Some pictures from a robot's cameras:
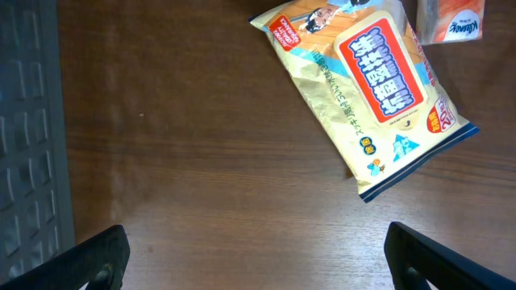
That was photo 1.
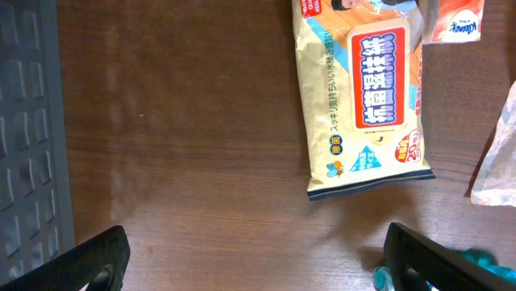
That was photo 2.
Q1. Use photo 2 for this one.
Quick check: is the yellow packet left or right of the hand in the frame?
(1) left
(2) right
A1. (2) right

